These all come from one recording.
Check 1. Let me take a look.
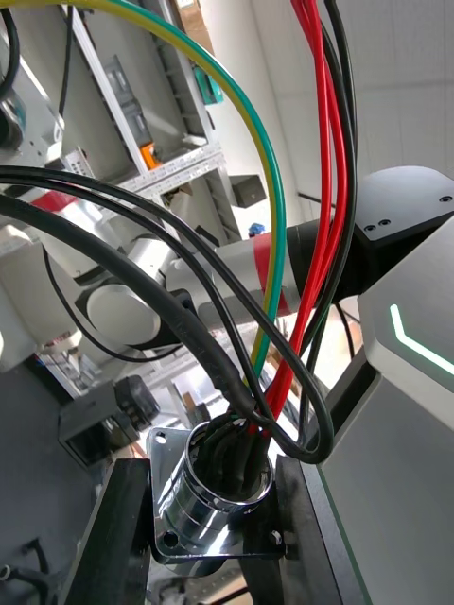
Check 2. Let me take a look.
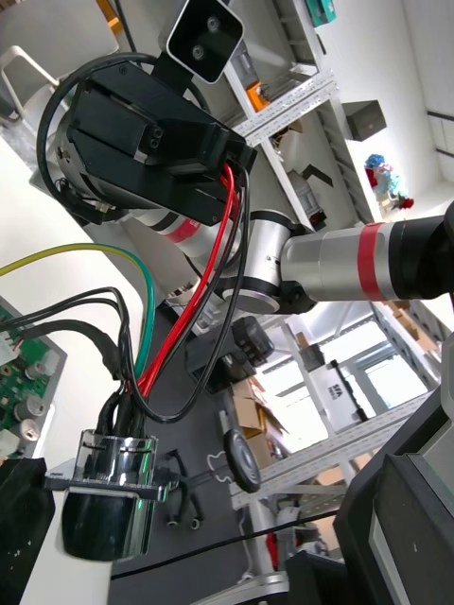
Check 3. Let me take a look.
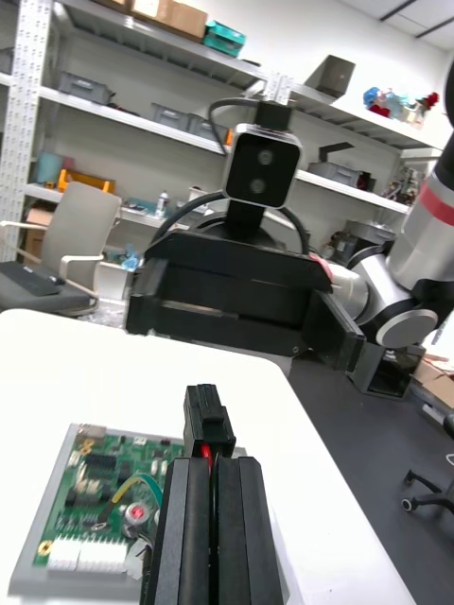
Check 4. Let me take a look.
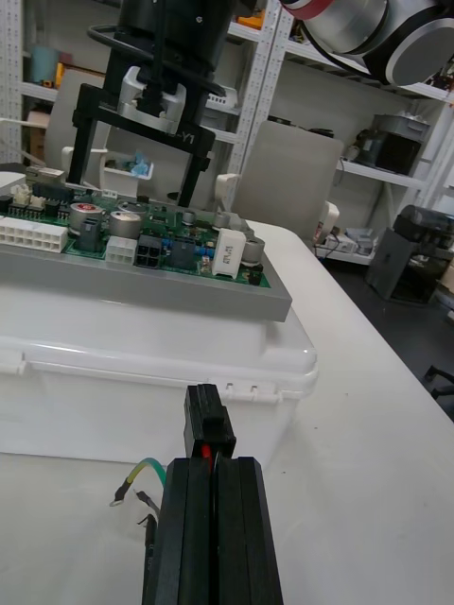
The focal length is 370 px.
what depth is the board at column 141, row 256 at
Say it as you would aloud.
Nineteen centimetres.
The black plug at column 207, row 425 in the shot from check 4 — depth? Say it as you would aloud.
Eleven centimetres.
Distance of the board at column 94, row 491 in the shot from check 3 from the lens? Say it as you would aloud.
Thirty-one centimetres.
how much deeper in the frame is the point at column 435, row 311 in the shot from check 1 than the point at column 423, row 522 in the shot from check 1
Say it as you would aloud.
Three centimetres.
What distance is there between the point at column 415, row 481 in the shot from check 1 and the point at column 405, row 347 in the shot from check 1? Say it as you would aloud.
Six centimetres.
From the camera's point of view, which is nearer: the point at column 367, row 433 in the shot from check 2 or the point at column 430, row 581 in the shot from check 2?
The point at column 430, row 581 in the shot from check 2.
